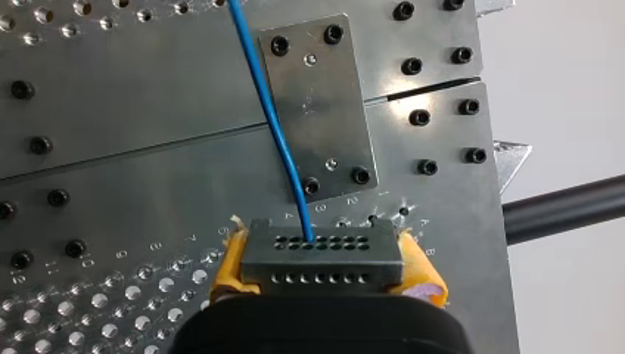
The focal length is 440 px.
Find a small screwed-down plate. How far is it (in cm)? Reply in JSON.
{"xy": [311, 65], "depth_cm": 24.7}
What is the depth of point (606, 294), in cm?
33.3
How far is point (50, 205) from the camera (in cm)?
25.1
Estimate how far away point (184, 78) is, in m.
0.25
